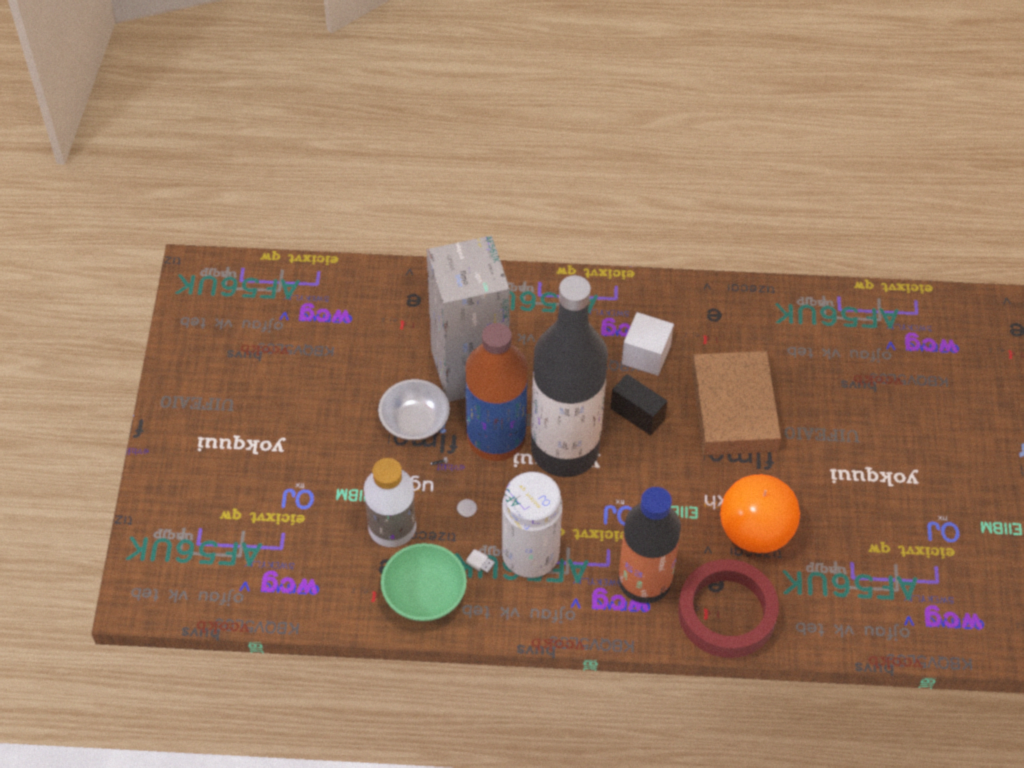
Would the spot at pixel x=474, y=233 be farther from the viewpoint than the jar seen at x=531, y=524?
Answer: yes
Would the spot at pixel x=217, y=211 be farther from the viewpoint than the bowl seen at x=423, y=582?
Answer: yes
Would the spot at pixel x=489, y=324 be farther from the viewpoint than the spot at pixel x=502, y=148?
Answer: no
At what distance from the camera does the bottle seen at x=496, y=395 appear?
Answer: 198 cm
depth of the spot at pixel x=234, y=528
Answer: 205 cm
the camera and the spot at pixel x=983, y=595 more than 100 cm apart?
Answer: yes
